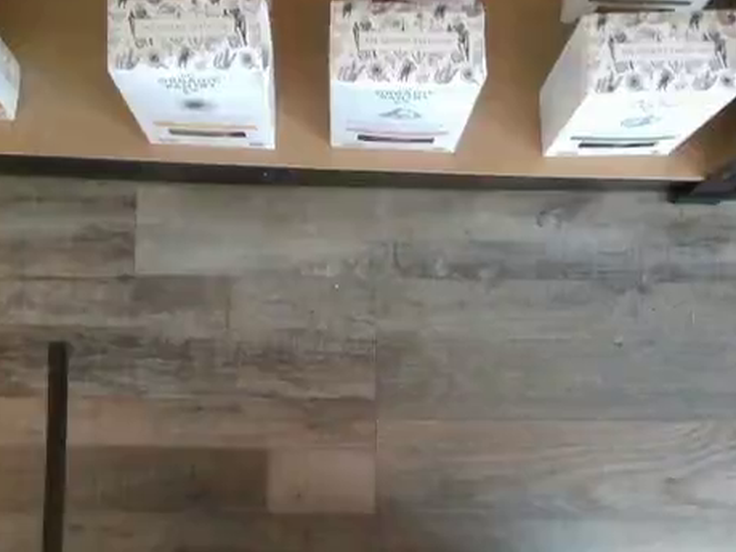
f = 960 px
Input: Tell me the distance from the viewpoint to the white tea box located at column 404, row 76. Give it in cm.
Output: 75.3 cm
